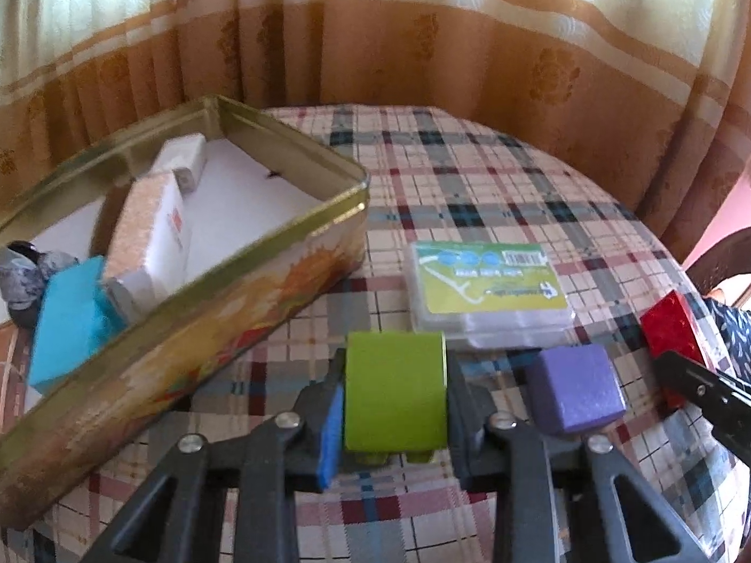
Query: A person stands in front of the camera, facing it. Which of their hands, left or right, is farther from the gold tin at x=233, y=306?
(A) right
(B) left
Result: B
Query: For someone behind the camera facing the same way, is the purple cube at x=574, y=390 on their right-hand side?
(A) no
(B) yes
Result: B
Query: If a plate must go to the right of both the green block at x=393, y=370 and the purple cube at x=574, y=390 in the image, which one must it go beside, the green block at x=393, y=370 or the purple cube at x=574, y=390?
(A) the purple cube
(B) the green block
Result: A
